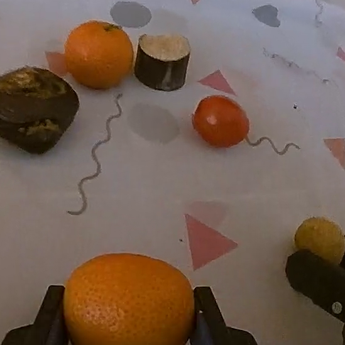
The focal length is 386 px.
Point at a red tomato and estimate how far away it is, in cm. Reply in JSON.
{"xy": [219, 122], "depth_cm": 19.4}
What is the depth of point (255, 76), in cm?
25.9
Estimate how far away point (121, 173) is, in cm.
18.0
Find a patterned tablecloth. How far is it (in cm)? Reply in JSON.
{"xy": [318, 133], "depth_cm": 23.7}
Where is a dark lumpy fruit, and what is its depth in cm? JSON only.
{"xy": [28, 111], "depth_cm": 16.3}
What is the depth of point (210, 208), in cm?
17.9
